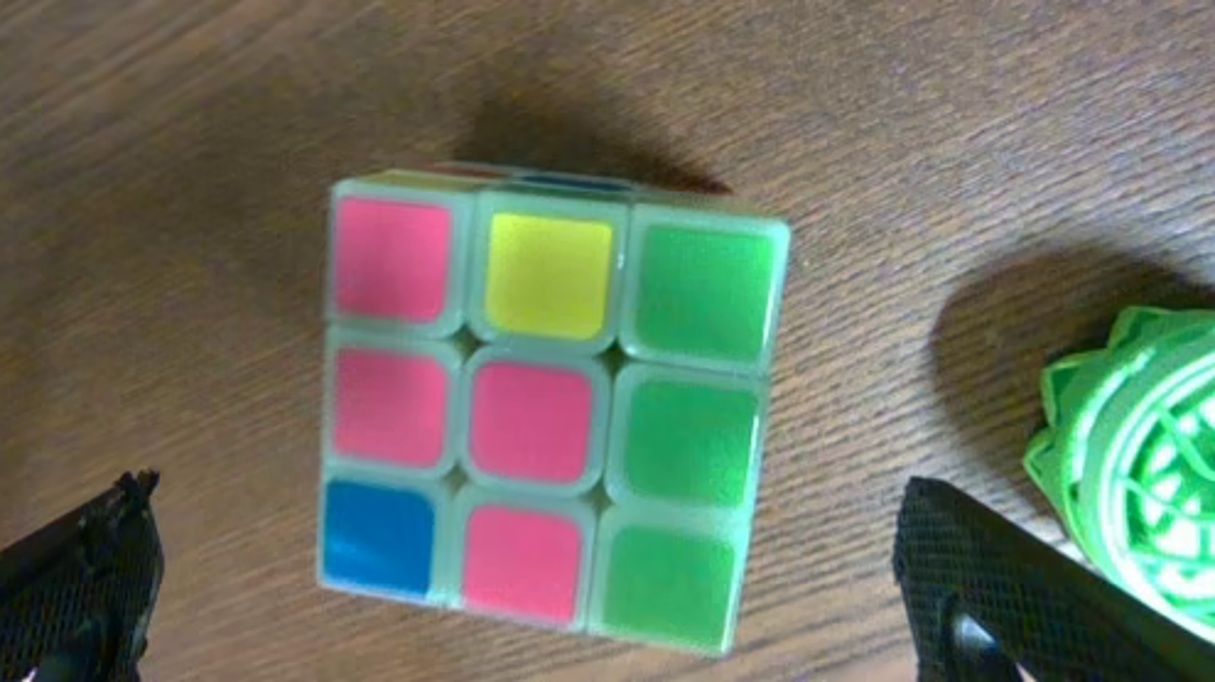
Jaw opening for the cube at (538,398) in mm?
17mm

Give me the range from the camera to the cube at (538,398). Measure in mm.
100mm

